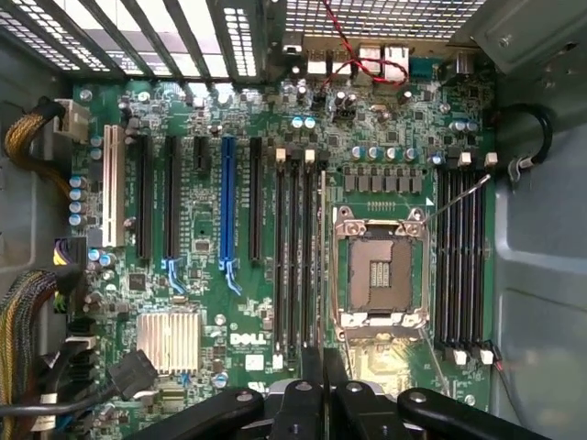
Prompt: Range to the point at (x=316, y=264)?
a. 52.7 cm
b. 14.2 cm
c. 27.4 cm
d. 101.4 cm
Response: c

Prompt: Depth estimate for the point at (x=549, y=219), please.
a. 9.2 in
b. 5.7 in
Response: a

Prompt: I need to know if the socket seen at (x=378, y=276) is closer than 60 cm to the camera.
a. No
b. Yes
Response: b

